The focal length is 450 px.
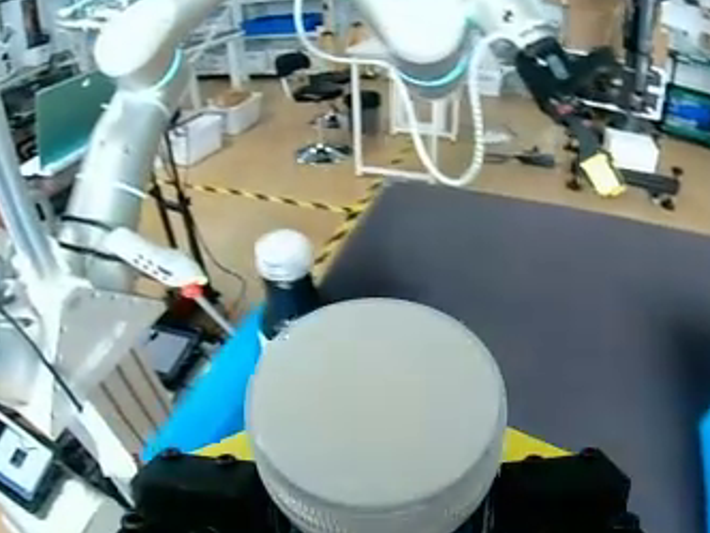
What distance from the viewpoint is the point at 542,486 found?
0.249 feet

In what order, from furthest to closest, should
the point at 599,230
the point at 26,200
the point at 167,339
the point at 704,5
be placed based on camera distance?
1. the point at 704,5
2. the point at 167,339
3. the point at 599,230
4. the point at 26,200

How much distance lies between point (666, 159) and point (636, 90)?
3.272ft

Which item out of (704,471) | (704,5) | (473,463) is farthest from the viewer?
(704,5)

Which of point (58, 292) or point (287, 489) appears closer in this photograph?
point (287, 489)

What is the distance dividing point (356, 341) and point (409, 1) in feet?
1.799

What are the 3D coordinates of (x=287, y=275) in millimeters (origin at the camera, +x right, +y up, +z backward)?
(-48, -6, -321)

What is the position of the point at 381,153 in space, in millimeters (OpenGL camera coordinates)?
(163, 721, -2819)

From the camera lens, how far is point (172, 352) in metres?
1.065

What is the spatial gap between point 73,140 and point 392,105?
2438 millimetres

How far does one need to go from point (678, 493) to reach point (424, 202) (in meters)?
0.595

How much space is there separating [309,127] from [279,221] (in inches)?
49.37

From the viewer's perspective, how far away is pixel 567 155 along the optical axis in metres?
2.776

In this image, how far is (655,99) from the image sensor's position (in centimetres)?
291.7

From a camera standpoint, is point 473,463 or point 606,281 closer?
point 473,463

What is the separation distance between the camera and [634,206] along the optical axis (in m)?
2.239

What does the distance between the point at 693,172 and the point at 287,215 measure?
2.817 m

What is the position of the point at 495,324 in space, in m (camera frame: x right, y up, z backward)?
(0.170, -0.071, -0.532)

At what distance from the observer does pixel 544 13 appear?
1.430 feet

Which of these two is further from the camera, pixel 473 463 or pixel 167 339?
pixel 167 339

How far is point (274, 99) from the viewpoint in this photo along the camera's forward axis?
3.837 meters

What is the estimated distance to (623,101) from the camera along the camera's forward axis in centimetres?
221.3

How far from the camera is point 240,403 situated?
0.439 meters
